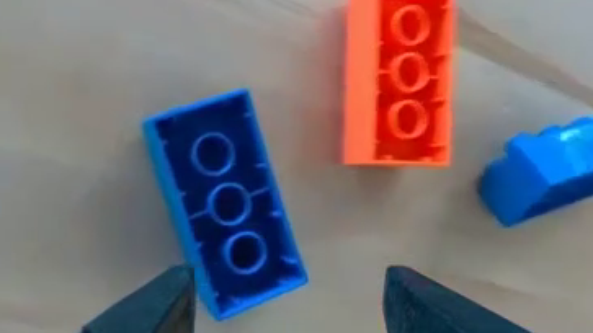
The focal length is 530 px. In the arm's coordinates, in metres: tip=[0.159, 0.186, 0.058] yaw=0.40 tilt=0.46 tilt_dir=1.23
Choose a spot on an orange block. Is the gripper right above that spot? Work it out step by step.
Orange block: pixel (397, 71)
Spot straight below the gripper: (225, 261)
Error right in the image ≈ 0.060 m
Error up in the image ≈ 0.062 m
Image right, in the arm's axes = (cos(yaw), sin(yaw)) = (cos(0.40), sin(0.40)) = (0.921, 0.389)
Image up, in the arm's axes = (-sin(yaw), cos(yaw)) = (-0.389, 0.921)
Move = error right × image right + error up × image up = 0.060 × (0.921, 0.389) + 0.062 × (-0.389, 0.921) = (0.031, 0.080) m
Goal = tip + move = (0.159, 0.186) + (0.031, 0.080) = (0.190, 0.266) m
Distance to move = √(0.031² + 0.080²) = 0.086 m
Lined up (within 0.02 m)? 0.086 ≥ 0.02, so no
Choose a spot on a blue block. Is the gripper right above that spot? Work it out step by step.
Blue block: pixel (226, 204)
Spot straight below the gripper: (225, 261)
Error right in the image ≈ 0.001 m
Error up in the image ≈ 0.017 m
Image right, in the arm's axes = (cos(yaw), sin(yaw)) = (cos(0.40), sin(0.40)) = (0.921, 0.389)
Image up, in the arm's axes = (-sin(yaw), cos(yaw)) = (-0.389, 0.921)
Move = error right × image right + error up × image up = 0.001 × (0.921, 0.389) + 0.017 × (-0.389, 0.921) = (-0.006, 0.016) m
Goal = tip + move = (0.159, 0.186) + (-0.006, 0.016) = (0.153, 0.202) m
Distance to move = √((-0.006)² + 0.016²) = 0.017 m
Lined up (within 0.02 m)? 0.017 < 0.02, so yes
